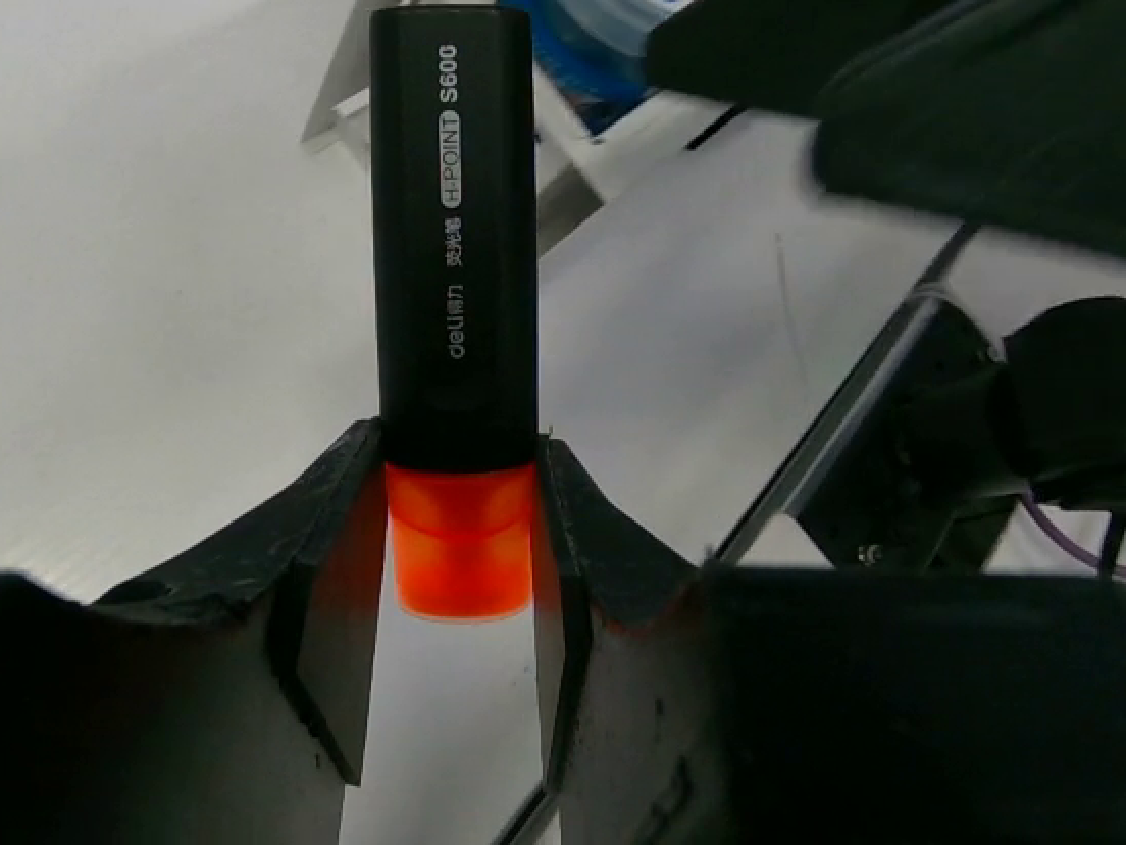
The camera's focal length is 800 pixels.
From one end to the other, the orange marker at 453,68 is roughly 0.10 meters.
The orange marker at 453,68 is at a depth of 0.12 meters.
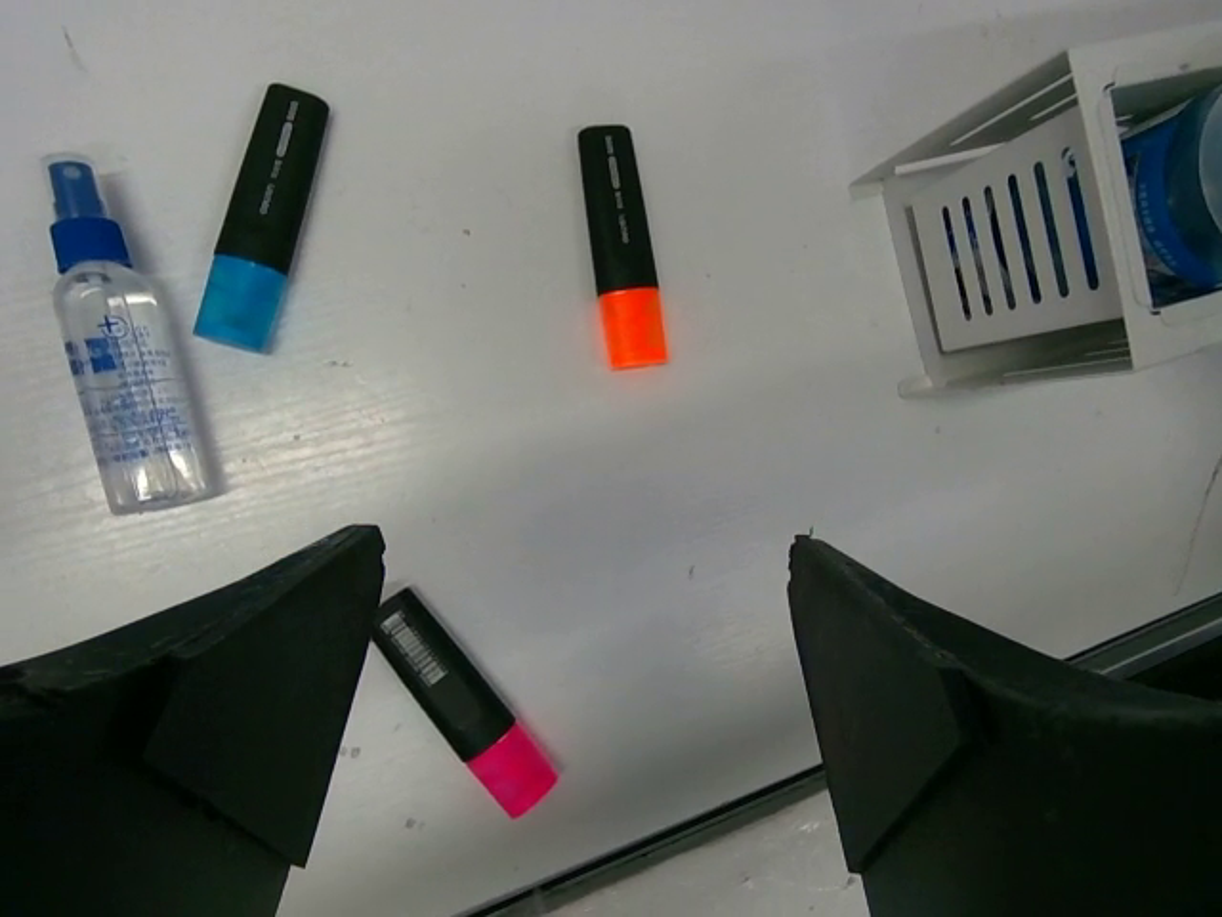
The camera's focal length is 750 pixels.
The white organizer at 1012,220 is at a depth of 0.29 meters.
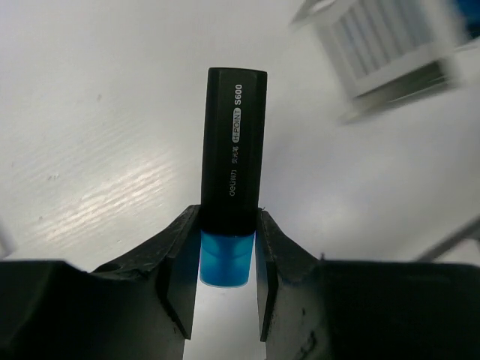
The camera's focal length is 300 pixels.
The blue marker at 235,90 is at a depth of 0.12 meters.
